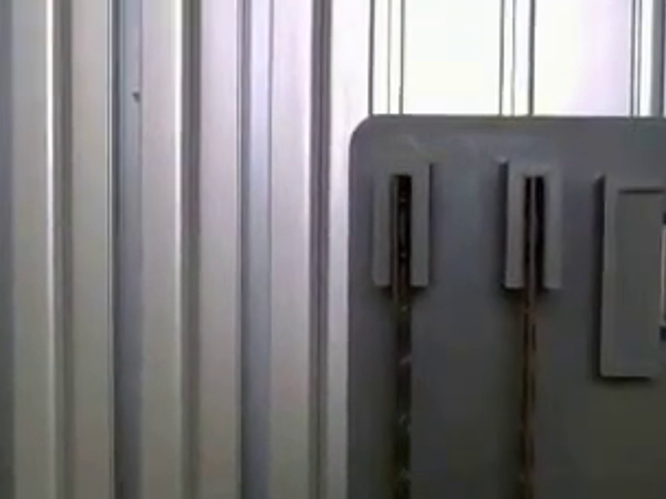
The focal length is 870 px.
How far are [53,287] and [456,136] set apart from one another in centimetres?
13.1

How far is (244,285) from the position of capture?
0.267m

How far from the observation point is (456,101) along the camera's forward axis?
25.8 cm

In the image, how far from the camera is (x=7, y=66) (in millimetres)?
276

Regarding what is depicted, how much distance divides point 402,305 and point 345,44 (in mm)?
80

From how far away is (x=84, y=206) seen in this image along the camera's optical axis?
27.2cm

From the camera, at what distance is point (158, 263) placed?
10.61 inches

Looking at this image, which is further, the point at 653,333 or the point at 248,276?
the point at 248,276

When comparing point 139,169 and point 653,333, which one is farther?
point 139,169

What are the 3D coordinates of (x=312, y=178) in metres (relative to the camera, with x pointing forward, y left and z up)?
(0.264, 0.006, 0.021)

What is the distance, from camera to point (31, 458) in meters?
0.274

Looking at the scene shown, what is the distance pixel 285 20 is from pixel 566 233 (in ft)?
0.345

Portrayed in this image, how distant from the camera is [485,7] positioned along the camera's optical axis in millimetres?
258

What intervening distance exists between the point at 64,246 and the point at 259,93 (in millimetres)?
76

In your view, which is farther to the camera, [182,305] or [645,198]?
[182,305]

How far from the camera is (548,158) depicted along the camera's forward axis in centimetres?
24.8

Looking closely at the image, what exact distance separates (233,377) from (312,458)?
0.035m

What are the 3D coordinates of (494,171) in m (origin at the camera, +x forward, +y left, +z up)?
(0.250, -0.047, 0.023)

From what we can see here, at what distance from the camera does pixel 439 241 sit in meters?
0.252

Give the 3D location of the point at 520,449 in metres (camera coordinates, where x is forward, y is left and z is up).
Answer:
(0.251, -0.056, -0.059)

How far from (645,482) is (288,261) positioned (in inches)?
4.94
